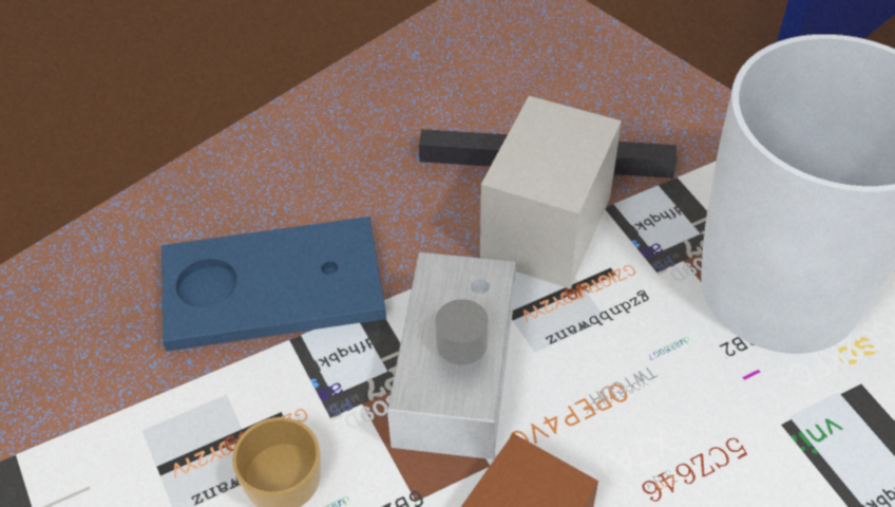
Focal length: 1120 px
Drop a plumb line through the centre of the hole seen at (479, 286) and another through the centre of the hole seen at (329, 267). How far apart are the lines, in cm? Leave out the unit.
7.6
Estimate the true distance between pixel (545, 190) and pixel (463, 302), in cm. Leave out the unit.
6.7
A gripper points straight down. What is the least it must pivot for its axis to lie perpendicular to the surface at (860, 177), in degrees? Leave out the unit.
86
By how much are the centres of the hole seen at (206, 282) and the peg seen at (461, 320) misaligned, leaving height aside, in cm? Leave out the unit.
12.9
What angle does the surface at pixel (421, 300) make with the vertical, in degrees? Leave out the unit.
90
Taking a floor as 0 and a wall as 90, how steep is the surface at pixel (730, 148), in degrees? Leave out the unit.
90
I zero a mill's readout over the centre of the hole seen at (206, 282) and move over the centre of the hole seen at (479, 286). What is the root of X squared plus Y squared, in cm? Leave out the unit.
12.9
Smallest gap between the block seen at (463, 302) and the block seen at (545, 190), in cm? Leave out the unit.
1.7
